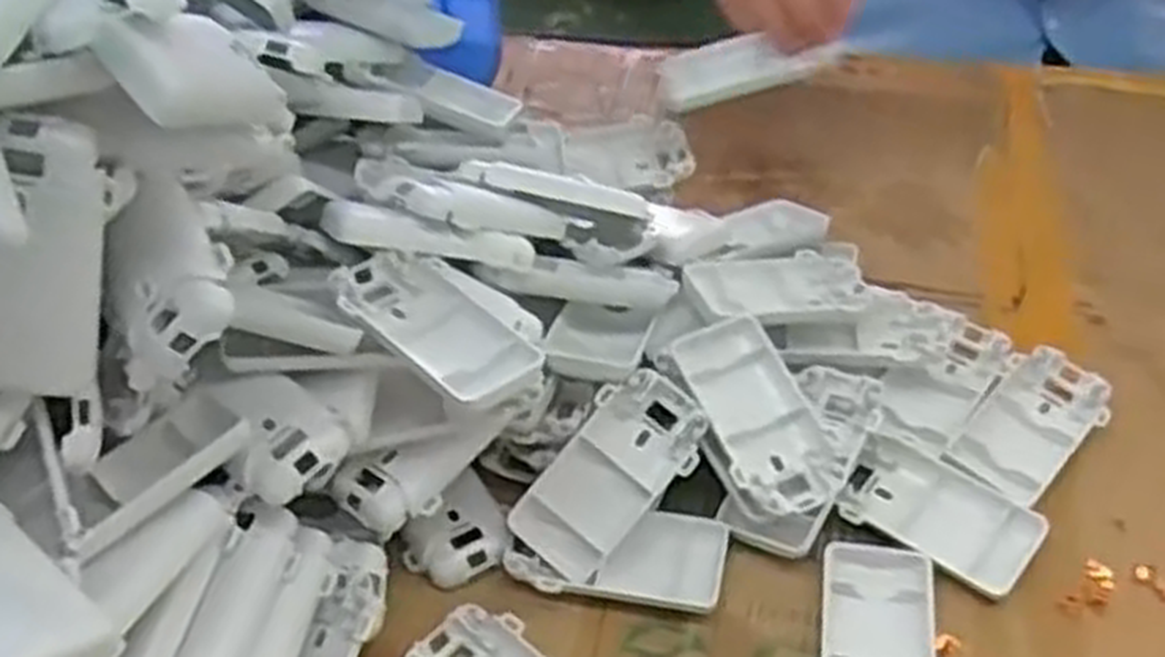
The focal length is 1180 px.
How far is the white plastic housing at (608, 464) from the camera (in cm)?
53.1
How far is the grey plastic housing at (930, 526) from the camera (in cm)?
52.9
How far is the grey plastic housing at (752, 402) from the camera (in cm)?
53.4
